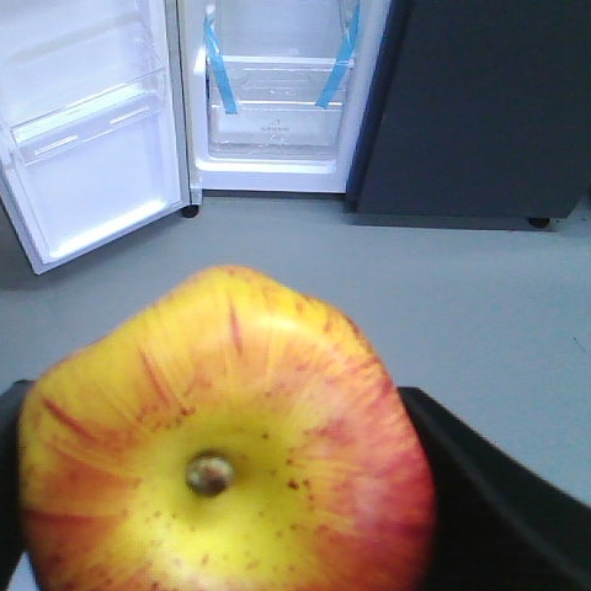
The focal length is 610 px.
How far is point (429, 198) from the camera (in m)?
1.335
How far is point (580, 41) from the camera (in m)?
0.994
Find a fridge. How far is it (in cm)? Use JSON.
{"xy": [108, 110], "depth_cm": 102.3}
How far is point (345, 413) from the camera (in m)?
0.094
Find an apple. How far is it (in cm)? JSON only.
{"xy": [227, 446], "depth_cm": 9.6}
